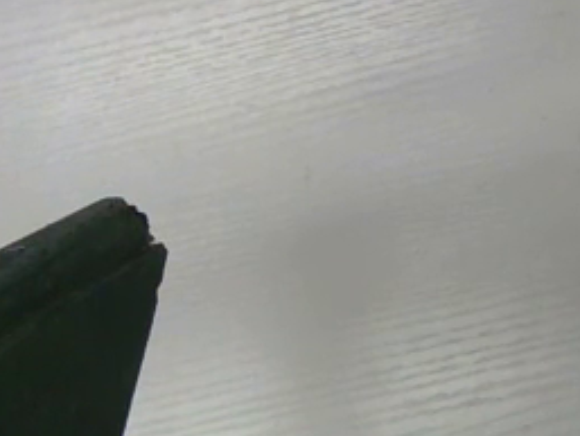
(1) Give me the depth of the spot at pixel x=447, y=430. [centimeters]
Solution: Approximately 39.0 cm.
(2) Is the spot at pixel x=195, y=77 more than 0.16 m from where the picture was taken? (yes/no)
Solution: Yes.
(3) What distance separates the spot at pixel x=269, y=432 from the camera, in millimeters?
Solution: Approximately 395 mm.
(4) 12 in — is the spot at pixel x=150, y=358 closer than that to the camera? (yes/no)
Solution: No.
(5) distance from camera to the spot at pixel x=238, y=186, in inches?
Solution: Approximately 15.2 in.
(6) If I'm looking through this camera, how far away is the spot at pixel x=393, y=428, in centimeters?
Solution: Approximately 39.1 cm.
